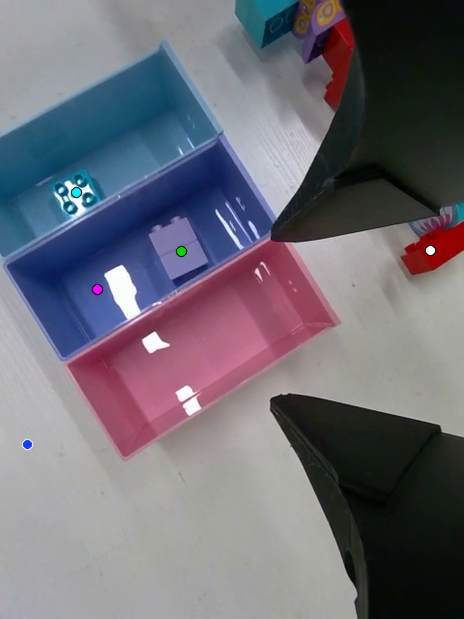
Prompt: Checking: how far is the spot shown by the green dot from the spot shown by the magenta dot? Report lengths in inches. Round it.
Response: 3

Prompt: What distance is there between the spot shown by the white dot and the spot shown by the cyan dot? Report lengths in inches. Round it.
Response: 11

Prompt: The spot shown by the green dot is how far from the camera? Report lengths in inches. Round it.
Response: 11

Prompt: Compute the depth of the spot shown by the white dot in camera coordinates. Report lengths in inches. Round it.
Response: 11

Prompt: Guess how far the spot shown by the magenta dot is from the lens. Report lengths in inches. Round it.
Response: 12

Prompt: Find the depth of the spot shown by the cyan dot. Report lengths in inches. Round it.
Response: 11

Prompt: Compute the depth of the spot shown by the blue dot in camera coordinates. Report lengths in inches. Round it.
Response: 12

